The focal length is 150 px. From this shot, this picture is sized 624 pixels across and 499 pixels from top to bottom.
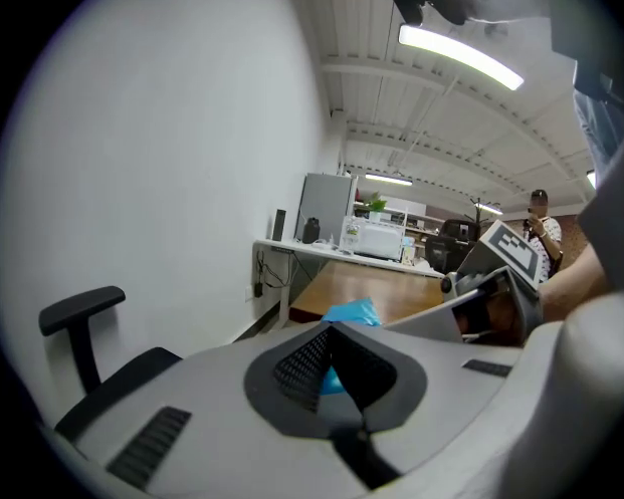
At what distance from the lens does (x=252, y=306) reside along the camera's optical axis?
1.031 m

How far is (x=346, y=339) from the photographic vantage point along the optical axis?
8.1 cm

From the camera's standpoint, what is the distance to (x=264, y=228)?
1.026 m

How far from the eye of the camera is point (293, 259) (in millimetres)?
1364

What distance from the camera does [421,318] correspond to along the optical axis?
0.276 ft

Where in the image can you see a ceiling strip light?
[462, 56]

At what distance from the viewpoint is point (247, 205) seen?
2.637 feet

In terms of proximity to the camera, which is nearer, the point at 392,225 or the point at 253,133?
the point at 253,133

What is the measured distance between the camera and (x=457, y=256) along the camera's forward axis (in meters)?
0.800

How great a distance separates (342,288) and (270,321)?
1101 mm

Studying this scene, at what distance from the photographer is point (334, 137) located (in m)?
1.889

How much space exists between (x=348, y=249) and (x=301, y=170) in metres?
0.981

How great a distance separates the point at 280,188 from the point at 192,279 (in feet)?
2.802

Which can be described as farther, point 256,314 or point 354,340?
point 256,314

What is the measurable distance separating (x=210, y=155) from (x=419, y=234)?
169.75 inches

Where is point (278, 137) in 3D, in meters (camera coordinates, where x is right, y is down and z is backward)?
(-0.239, -0.763, -0.884)

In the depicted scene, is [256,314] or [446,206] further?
[446,206]

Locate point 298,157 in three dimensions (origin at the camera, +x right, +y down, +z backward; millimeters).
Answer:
(-130, -840, -1251)
